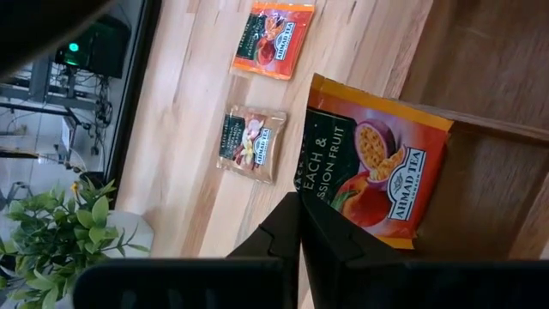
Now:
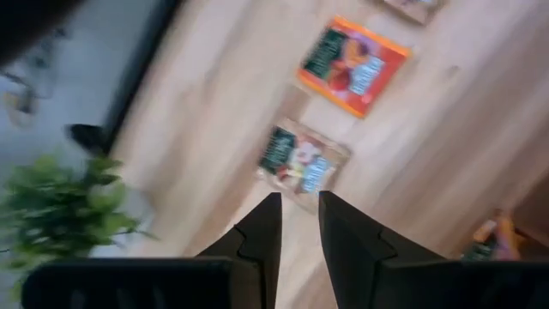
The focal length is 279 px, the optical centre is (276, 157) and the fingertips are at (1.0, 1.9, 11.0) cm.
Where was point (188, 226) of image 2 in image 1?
[179, 235]
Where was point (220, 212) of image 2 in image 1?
[201, 213]
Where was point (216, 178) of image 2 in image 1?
[193, 182]
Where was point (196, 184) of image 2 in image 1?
[180, 195]
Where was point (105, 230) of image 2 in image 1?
[95, 245]
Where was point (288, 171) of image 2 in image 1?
[242, 151]
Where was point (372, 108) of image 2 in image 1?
[297, 66]
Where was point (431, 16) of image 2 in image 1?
out of view
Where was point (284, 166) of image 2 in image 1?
[239, 149]
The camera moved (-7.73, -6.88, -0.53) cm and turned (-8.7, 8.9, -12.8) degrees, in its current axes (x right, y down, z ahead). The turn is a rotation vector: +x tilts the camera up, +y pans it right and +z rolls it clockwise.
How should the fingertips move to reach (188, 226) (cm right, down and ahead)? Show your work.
Match in image 1: (179, 235)
Lens distortion: small
Corrected for the turn = (179, 235) rotated by (8.7, -8.9, 12.8) degrees = (119, 166)
Shift in x = 119 - 188 = -69 px
Pixels from centre = 119 - 276 = -157 px
Depth = (focal length * move right - pixels from centre * move ahead) / shift = (279 * (-7.73) - (-157) * (-0.53)) / (-69) = (-2156.67 - 83.21) / (-69) = -2239.88 / (-69) = 32.5 cm
Right of the camera = (x - centre x) * depth / focal length = (188 - 276) * 32.5 / 279 = -10.3 cm
Down from the camera = (y - centre y) * depth / focal length = (226 - 157) * 32.5 / 279 = 8.0 cm
Offset = (right, down, depth) - fingertips = (-10.3, 8.0, 32.5) - (1.0, 1.9, 11.0) = (-11.3, 6.1, 21.5) cm
If I closed now, would that point be between the fingertips? no
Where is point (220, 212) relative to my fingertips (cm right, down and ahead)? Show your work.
Match in image 1: (201, 213)
Lens distortion: small
Corrected for the turn = (201, 213) rotated by (8.7, -8.9, 12.8) degrees = (147, 149)
Shift in x = 147 - 220 = -73 px
Pixels from centre = 147 - 276 = -129 px
Depth = (focal length * move right - pixels from centre * move ahead) / shift = (279 * (-7.73) - (-129) * (-0.53)) / (-73) = (-2156.67 - 68.37) / (-73) = -2225.04 / (-73) = 30.5 cm
Right of the camera = (x - centre x) * depth / focal length = (220 - 276) * 30.5 / 279 = -6.1 cm
Down from the camera = (y - centre y) * depth / focal length = (212 - 157) * 30.5 / 279 = 6.0 cm
Offset = (right, down, depth) - fingertips = (-6.1, 6.0, 30.5) - (1.0, 1.9, 11.0) = (-7.1, 4.1, 19.5) cm
If I closed now, would that point be between the fingertips? no
